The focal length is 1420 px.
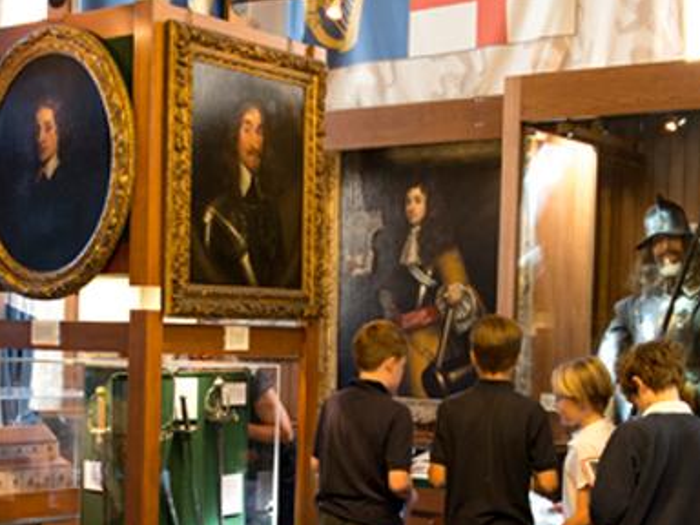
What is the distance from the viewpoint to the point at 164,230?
4.92m

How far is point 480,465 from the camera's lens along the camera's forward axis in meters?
5.16

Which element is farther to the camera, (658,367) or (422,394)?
(422,394)

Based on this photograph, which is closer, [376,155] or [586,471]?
[586,471]

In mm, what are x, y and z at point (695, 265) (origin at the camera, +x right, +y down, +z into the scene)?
(1412, 11, 5984)

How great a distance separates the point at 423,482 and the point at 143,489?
222 cm

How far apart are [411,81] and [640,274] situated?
2022 millimetres

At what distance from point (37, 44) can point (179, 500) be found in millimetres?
1770

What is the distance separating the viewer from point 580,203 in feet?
20.6

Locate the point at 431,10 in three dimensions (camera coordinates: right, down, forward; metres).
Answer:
(0.42, -1.33, 7.52)

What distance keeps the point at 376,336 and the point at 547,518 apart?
1.30 meters

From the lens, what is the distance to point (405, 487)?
17.2ft

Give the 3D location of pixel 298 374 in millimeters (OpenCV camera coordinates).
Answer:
(-216, 460, 5819)

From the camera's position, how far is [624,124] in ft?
20.3

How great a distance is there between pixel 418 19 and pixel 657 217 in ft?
6.75

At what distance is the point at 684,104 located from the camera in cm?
597

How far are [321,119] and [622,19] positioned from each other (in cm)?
190

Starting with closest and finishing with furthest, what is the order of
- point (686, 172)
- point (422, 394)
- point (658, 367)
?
1. point (658, 367)
2. point (686, 172)
3. point (422, 394)

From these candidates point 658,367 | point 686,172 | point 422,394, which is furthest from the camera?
point 422,394

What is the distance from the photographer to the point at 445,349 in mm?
7159

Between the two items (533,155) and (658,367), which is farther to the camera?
(533,155)

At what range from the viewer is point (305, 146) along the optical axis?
563 cm

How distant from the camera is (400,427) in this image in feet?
17.1
